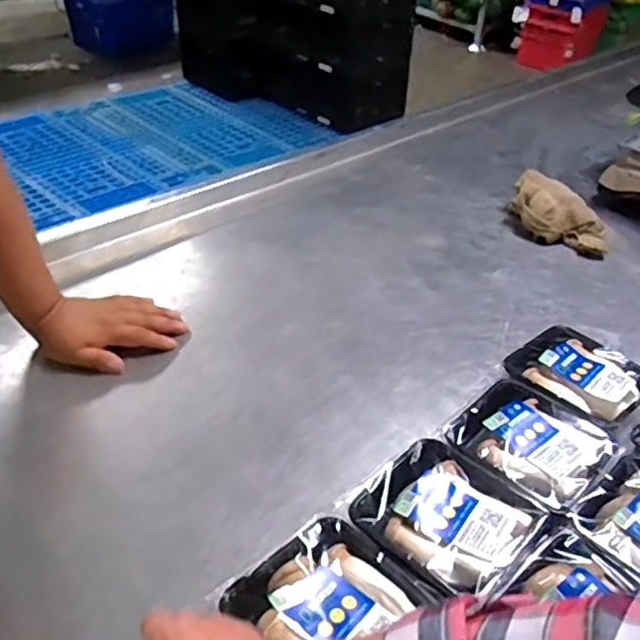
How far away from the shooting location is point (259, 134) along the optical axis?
9.206ft

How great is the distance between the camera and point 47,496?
2.138 feet

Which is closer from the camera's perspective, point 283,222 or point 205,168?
point 283,222

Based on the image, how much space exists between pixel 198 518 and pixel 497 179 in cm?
89.1

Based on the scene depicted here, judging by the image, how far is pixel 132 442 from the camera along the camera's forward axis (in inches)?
28.00

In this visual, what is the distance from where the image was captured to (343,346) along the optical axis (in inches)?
33.88

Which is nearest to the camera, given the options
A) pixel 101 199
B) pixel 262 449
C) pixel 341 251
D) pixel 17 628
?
pixel 17 628

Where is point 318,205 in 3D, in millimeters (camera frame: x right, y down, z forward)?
(1, -188, 1132)

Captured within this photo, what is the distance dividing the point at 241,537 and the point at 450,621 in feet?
1.135

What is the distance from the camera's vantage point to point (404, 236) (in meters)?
1.091

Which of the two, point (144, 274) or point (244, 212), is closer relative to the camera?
point (144, 274)

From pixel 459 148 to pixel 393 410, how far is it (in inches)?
30.64

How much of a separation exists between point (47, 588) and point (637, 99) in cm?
123.2

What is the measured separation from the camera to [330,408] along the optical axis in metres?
0.775

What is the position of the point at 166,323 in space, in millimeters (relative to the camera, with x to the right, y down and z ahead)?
(-193, 7, 865)

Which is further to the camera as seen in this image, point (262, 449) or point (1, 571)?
point (262, 449)

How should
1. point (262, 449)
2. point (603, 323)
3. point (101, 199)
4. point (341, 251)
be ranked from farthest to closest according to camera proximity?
point (101, 199)
point (341, 251)
point (603, 323)
point (262, 449)

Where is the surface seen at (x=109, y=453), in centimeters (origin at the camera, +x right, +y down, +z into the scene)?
(-21.4, 13.9, 69.3)

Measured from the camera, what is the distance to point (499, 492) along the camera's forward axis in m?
0.624

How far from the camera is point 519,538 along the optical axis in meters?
0.576

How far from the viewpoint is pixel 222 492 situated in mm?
681

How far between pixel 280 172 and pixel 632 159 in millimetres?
611

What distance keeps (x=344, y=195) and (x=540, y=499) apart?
2.273ft
